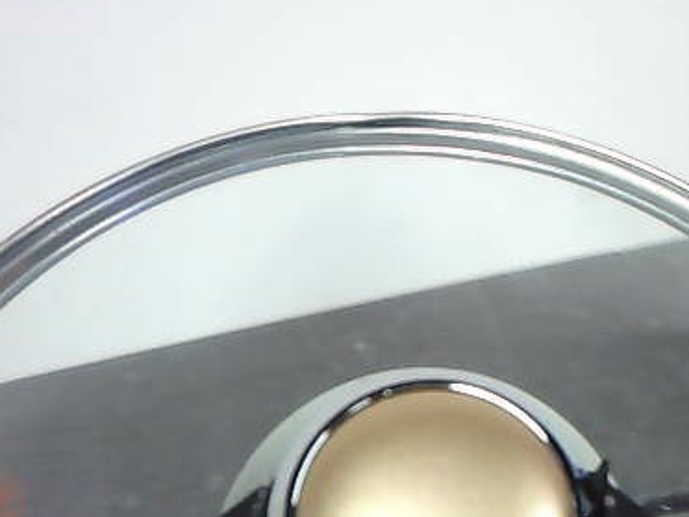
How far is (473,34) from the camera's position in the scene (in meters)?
0.733

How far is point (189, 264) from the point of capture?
0.789m

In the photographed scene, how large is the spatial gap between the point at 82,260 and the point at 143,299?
2.44 inches

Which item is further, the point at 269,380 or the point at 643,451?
the point at 269,380

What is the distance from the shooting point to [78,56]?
713 mm

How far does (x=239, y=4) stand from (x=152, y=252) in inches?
8.99

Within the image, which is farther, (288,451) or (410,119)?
(410,119)

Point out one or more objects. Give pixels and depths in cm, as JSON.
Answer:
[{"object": "lid", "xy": [384, 277], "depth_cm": 81.8}]

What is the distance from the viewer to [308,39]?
2.373 feet

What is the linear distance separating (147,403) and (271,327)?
0.458 feet

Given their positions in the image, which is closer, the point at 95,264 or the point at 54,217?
the point at 54,217

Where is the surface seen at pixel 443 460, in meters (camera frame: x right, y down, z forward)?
(0.012, 0.025, 0.102)

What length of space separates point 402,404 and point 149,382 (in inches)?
28.12

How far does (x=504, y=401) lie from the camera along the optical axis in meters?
0.107

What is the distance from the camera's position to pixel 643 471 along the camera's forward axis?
57.7 cm

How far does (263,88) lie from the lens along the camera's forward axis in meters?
0.735

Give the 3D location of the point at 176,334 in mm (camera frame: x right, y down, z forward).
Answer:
(-158, 73, 818)

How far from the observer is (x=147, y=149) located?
748 millimetres
